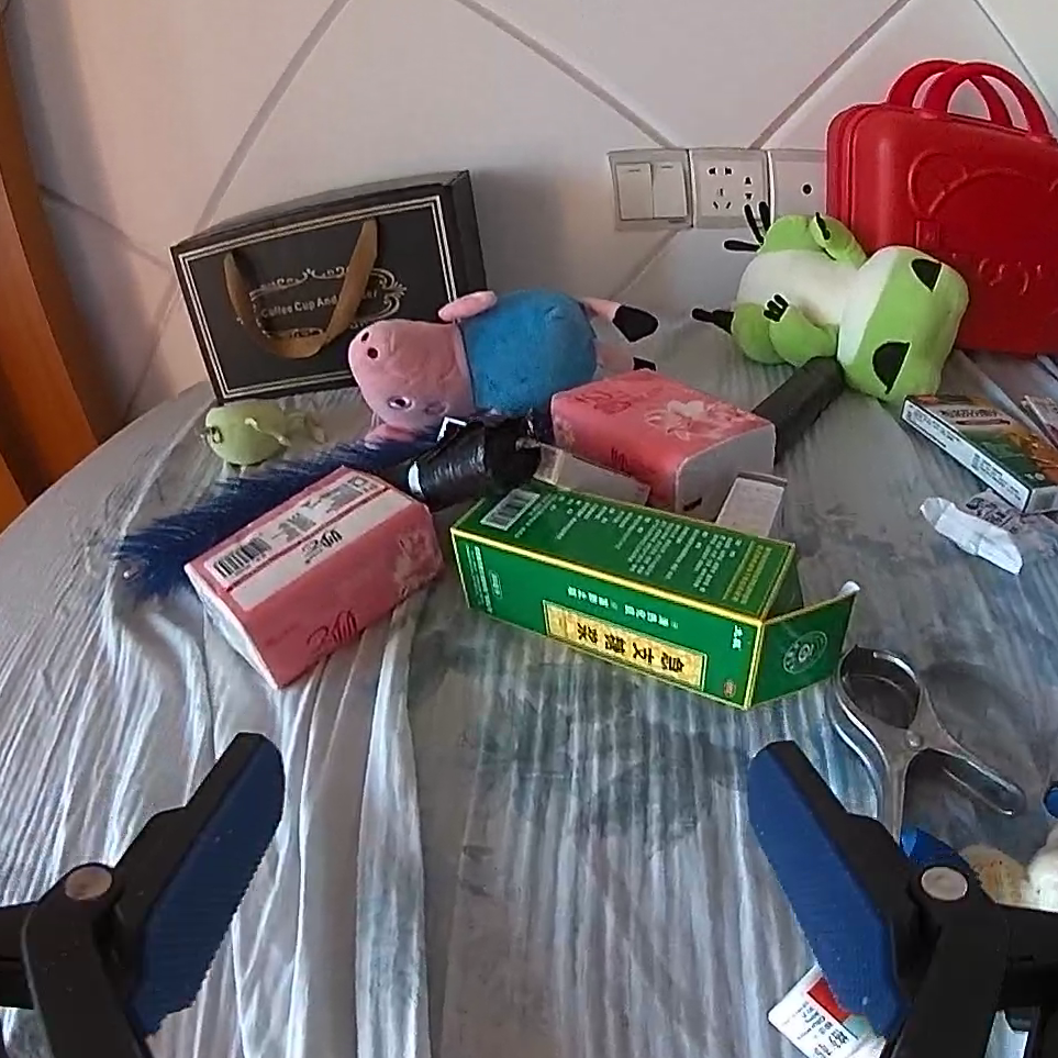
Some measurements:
To reach the green frog plush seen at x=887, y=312, which way would the long green box seen at x=691, y=604 need to slide across the image, right or left?
Answer:
Right
Is the long green box seen at x=691, y=604 too wide for fingers limited to a 0.03 metres opening? Yes or no?
Answer:
Yes
On screen, must the long green box seen at x=691, y=604 move down or up to reach the green frog plush?
Answer:
Up
If the robot picked up the long green box seen at x=691, y=604 and carried it to the green frog plush, would that object end up farther from the camera or closer to it than where it started?
Answer:
Farther
